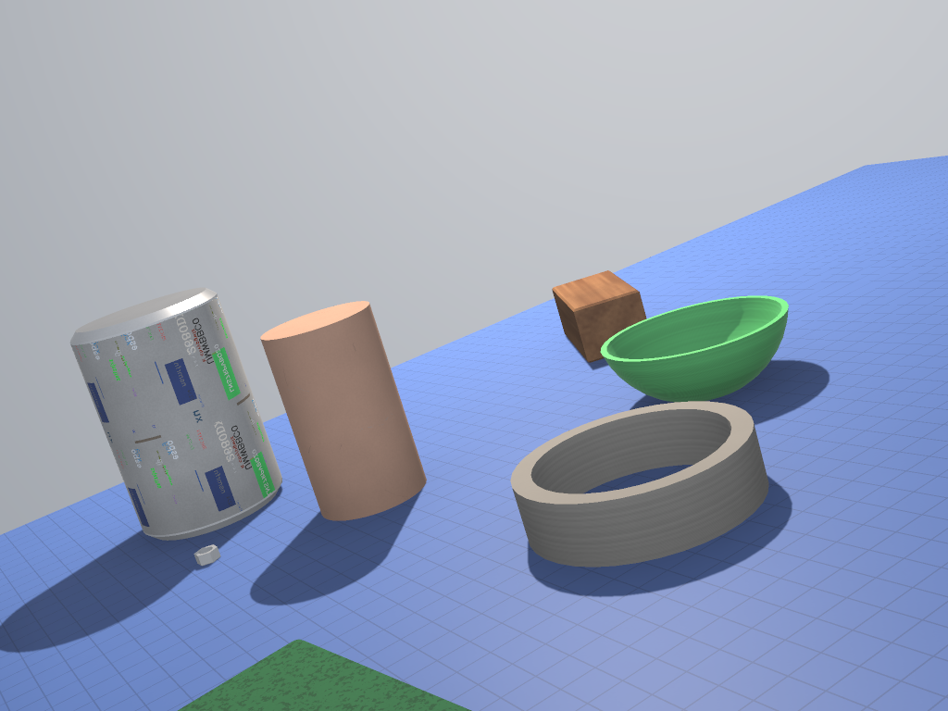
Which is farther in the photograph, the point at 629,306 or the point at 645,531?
the point at 629,306

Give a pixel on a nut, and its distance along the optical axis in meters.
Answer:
(207, 555), 0.509 meters

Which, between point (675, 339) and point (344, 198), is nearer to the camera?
point (675, 339)

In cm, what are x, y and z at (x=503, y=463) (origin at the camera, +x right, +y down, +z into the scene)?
(1.3, 5.0, 52.4)

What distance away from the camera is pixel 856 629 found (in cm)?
30.6

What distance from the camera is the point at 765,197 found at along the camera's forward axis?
2.755m

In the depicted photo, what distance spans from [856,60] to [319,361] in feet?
7.939

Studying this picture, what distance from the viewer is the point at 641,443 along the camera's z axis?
18.13 inches

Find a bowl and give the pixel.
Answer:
(695, 333)

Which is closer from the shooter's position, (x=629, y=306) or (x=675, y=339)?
(x=675, y=339)

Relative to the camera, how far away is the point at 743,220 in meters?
0.933

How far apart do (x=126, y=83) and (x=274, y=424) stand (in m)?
2.623

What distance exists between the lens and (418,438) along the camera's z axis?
0.604 m

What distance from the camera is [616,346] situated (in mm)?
558

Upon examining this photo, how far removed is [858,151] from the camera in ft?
8.759

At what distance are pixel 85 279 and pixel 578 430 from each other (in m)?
3.093

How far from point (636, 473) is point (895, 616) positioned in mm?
165

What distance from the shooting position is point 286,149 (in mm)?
3033

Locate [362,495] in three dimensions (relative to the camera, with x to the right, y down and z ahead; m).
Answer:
(-0.050, 0.062, 0.506)
